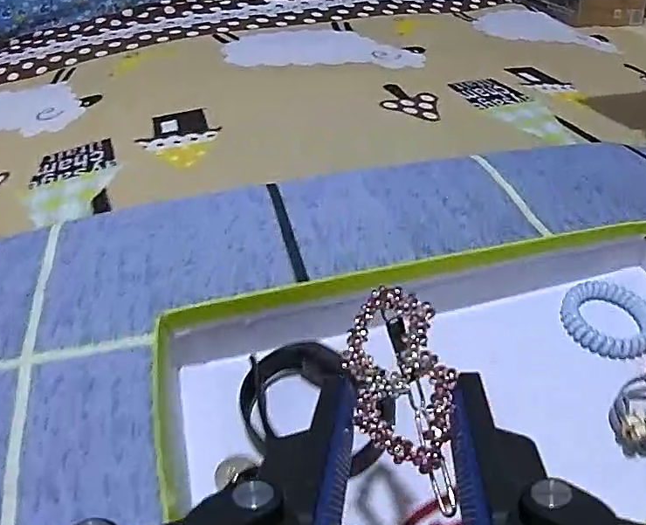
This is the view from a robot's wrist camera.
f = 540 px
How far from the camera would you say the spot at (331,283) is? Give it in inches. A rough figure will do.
10 inches
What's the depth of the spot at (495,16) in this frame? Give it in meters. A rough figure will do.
1.11 meters
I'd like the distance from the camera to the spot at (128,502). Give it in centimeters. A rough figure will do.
19 centimeters
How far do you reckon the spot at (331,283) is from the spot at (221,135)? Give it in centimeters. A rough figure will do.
41 centimeters
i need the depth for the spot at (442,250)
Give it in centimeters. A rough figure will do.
31 centimeters
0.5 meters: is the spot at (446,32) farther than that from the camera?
Yes
